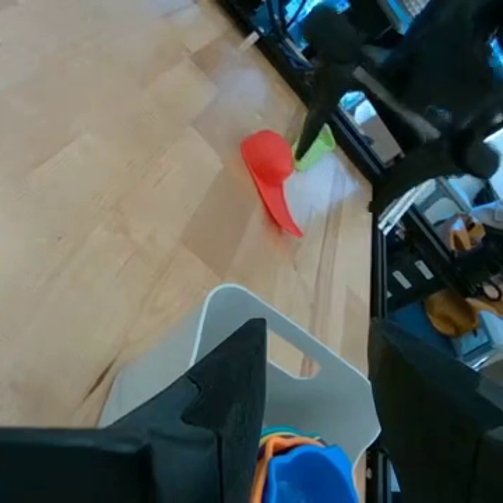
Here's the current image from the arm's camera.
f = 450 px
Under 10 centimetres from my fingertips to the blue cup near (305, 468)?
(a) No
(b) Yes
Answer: (a)
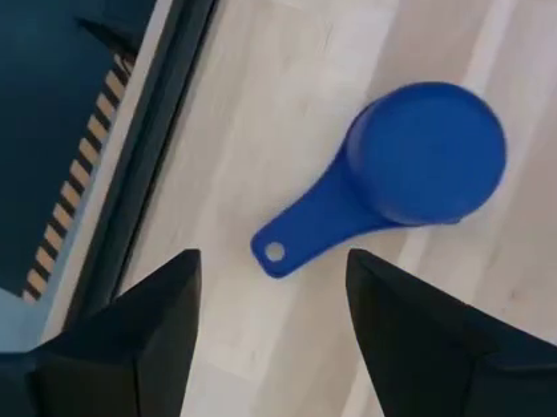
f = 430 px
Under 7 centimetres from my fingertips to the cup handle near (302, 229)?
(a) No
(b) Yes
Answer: (a)
